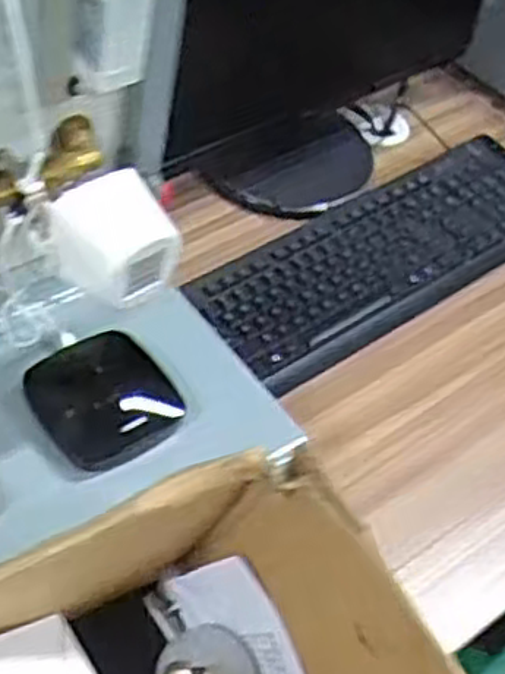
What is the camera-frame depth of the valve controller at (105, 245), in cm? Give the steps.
Edges: (82, 183), (144, 296)
Real span parallel to the image plane ≈ 8.5 cm
Span in pixels = √((144 − 82)² + (296 − 183)²) = 129 px
Focal length ≈ 940 px
Depth = focal length × real span ÷ span in pixels = 940 × 8.5 ÷ 129 = 61.9 cm
